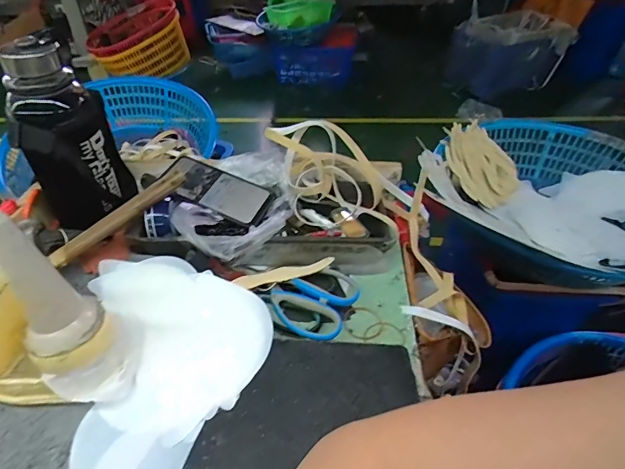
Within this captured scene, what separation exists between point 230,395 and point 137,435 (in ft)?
0.295

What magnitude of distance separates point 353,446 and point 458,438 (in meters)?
0.061

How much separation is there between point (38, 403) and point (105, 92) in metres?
0.975

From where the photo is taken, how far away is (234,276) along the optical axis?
0.506 meters

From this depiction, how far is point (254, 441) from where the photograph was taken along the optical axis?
0.353m

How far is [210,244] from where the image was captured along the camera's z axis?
0.434 metres

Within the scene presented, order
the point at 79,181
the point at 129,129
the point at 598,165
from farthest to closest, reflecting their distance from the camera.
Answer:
the point at 129,129 > the point at 598,165 > the point at 79,181

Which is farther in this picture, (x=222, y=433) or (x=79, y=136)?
(x=79, y=136)

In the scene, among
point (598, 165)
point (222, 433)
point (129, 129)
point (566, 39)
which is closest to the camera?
point (222, 433)

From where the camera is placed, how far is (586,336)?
94.8cm

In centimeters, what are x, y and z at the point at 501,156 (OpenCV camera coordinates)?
(44.0, -18.3, 96.9)

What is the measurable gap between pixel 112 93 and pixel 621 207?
51.69 inches

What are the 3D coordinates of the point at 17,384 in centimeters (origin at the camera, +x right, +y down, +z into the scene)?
(-27.1, 13.8, 33.8)

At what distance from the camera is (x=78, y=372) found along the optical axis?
344mm

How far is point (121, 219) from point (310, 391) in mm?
311

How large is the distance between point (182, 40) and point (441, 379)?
8.420ft

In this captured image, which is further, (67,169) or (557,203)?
(557,203)

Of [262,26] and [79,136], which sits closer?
[79,136]

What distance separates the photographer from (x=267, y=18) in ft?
7.790

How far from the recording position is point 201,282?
449mm

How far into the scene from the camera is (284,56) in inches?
91.80

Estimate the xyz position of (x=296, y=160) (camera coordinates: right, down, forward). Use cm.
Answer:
(-2.6, -11.2, 59.5)

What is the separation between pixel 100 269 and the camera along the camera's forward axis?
1.555 ft
